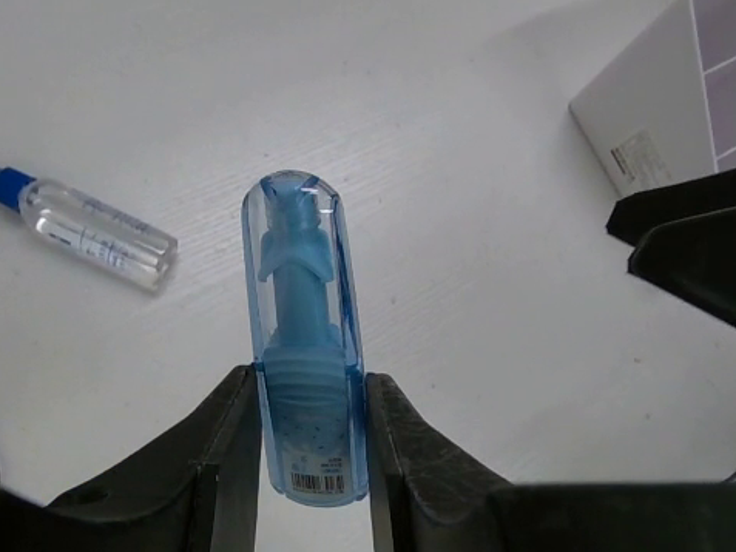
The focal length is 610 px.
[request] Next: pixel (678,281) or pixel (304,11), which is closer to the camera?
[reply] pixel (678,281)
[request] Next: pixel (343,404) or pixel (175,367), which is closer to the camera?
[reply] pixel (343,404)
[request] If I'm looking through this camera, how far away is pixel (608,316) (cm)? A rough figure will do.
[reply] 46 centimeters
[request] how far away is pixel (619,259) from the camera in this shot
I need it in cm. A rough figure will do.
[reply] 47 centimeters
[request] Could you estimate how far pixel (485,228) is from the camera (cm)? A rough figure will do.
[reply] 45 centimeters
[request] I want to know how far pixel (678,281) is from pixel (175,367). I need it in cm. A rough figure will do.
[reply] 30 centimeters
[request] Estimate, in the real 3D scene, the distance from pixel (304,11) to pixel (608,316). I need it in cm. A rough figure will do.
[reply] 32 centimeters
